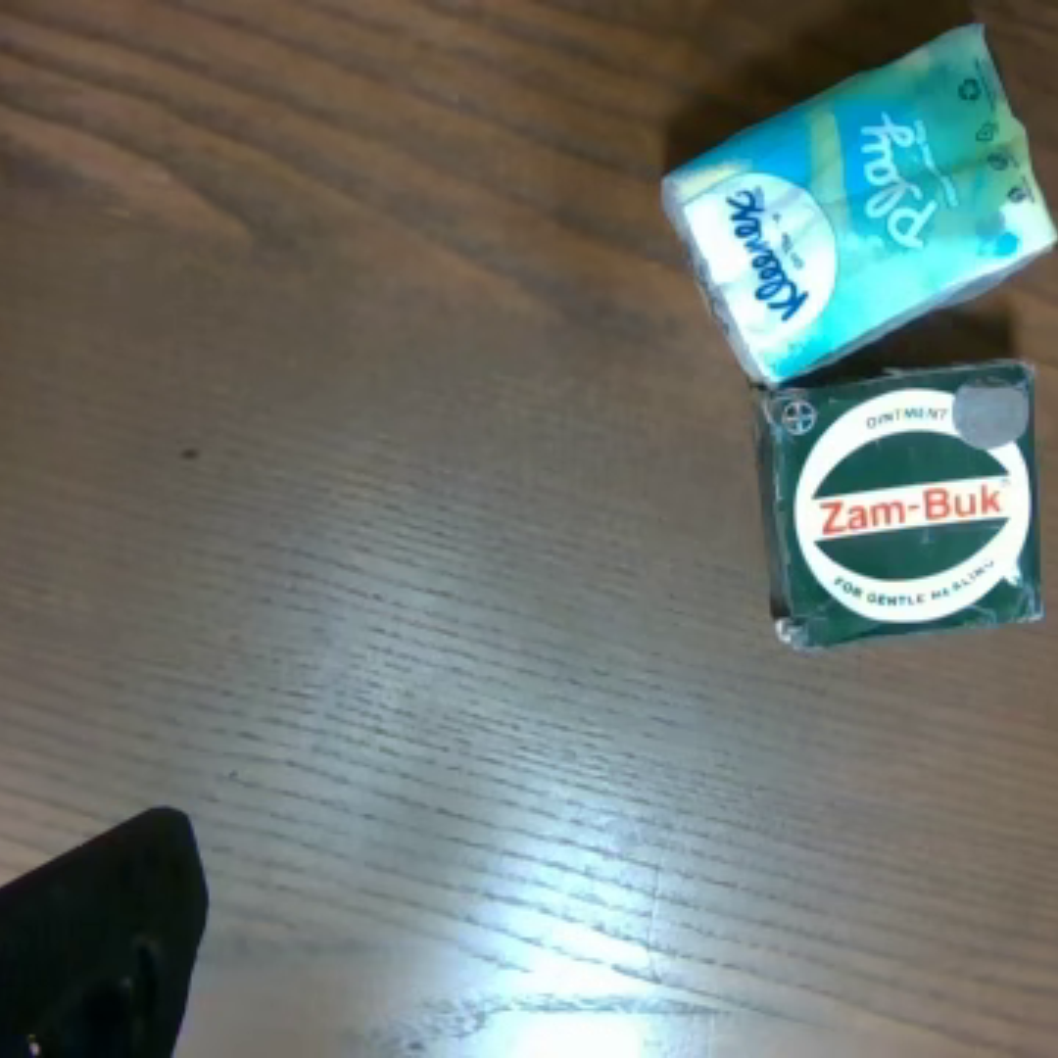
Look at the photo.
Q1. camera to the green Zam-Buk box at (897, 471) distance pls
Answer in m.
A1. Looks like 0.223 metres.

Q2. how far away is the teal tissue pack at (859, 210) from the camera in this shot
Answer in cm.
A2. Depth: 20.2 centimetres.

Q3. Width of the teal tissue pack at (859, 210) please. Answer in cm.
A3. Around 5.0 centimetres across.

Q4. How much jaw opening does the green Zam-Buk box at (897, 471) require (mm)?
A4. Close to 63 millimetres.

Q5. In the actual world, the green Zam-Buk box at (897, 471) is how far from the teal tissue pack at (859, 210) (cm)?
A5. Around 5.9 centimetres, point to point.

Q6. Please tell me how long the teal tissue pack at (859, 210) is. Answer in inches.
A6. I'd put the teal tissue pack at (859, 210) at 3.0 inches.

